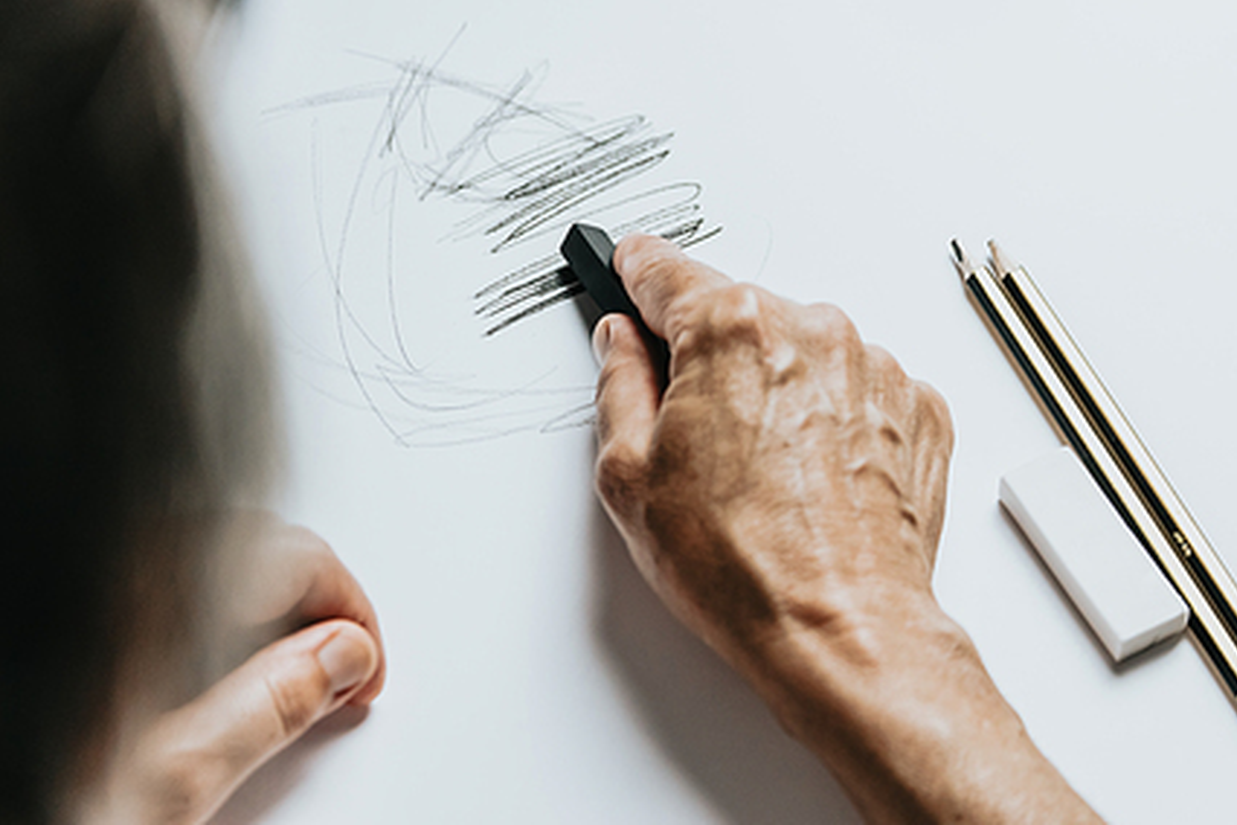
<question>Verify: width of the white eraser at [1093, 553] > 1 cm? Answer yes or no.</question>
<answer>Yes</answer>
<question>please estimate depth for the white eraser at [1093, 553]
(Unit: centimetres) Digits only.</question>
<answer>38.2</answer>
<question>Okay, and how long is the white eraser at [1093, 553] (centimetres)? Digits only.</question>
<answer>5.9</answer>
